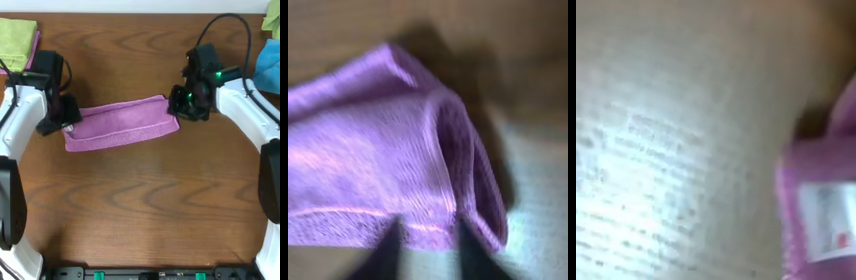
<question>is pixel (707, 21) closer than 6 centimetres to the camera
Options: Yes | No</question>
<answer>No</answer>
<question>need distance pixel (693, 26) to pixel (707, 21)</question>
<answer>0.4 centimetres</answer>
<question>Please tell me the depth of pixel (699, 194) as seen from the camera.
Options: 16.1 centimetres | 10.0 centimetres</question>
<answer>16.1 centimetres</answer>
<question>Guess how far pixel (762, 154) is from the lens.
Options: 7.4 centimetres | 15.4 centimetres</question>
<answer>15.4 centimetres</answer>
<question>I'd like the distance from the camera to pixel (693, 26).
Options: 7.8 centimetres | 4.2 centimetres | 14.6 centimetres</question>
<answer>14.6 centimetres</answer>
